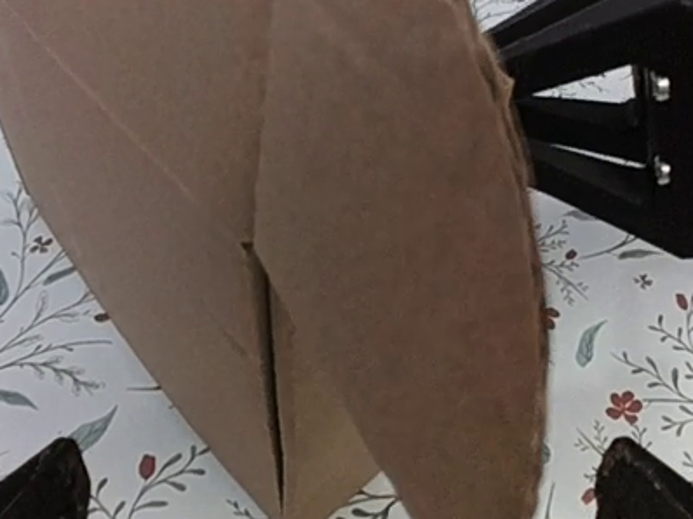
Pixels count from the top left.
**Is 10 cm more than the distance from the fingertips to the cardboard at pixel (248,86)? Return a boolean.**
true

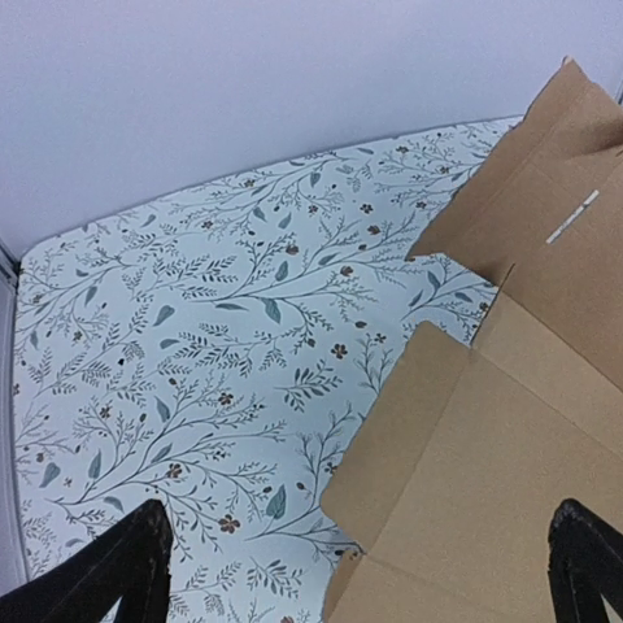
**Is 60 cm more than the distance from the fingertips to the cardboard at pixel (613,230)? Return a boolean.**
true

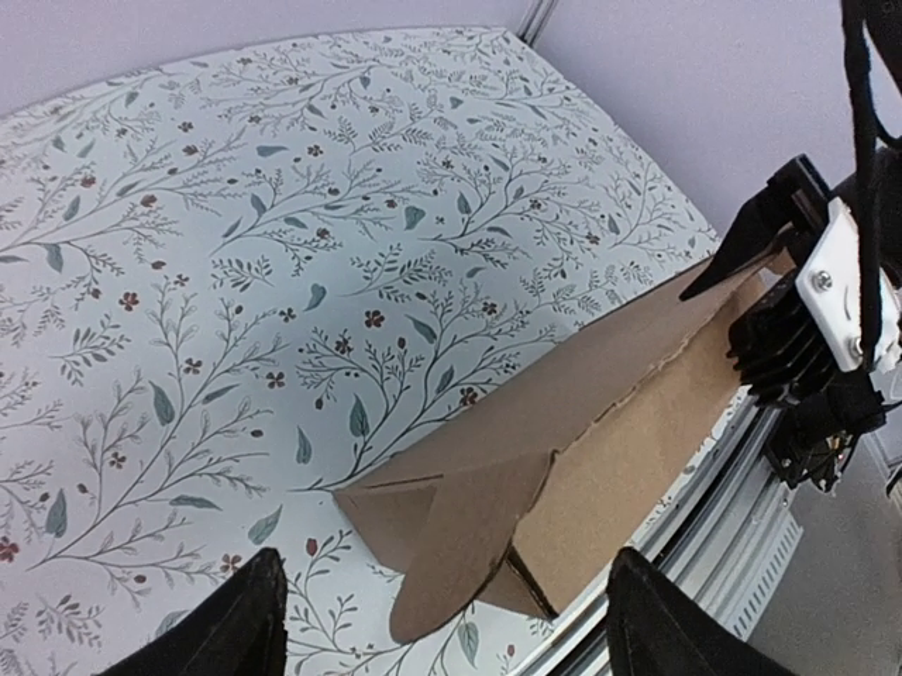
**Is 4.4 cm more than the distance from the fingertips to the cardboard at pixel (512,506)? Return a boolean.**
true

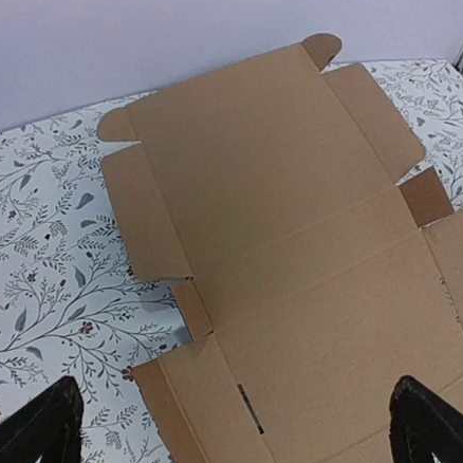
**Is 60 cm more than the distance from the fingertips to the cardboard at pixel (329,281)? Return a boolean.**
true

